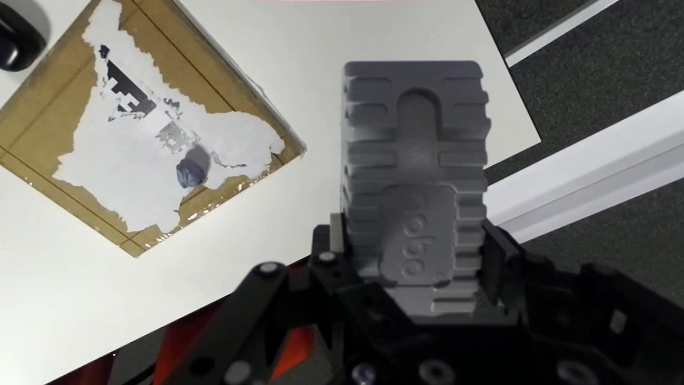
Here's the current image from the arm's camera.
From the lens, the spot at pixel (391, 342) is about 0.08 meters away.
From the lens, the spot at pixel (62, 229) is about 0.47 meters away.
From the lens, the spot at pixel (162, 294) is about 0.53 meters away.
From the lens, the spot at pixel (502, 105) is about 0.35 meters away.
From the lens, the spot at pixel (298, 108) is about 0.36 meters away.
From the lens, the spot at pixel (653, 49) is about 1.03 meters away.
